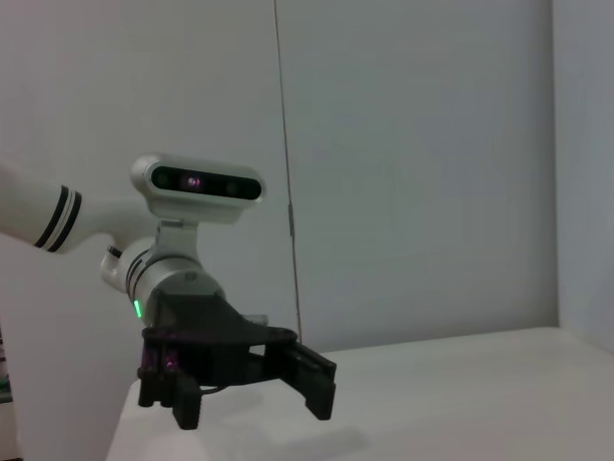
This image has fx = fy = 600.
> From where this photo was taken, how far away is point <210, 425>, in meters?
From the lens, point <210, 425> is about 0.629 meters away.
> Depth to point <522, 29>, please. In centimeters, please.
The range from the camera to point <522, 29> is 79.9 centimeters.
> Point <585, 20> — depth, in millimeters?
Point <585, 20> is at a depth of 729 millimeters.
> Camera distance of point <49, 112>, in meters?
Point <49, 112> is at a depth of 0.752 meters.
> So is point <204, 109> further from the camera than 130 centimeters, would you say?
no
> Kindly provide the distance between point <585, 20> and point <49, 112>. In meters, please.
The vector from point <585, 20> to point <49, 112> has a length of 0.657 meters.
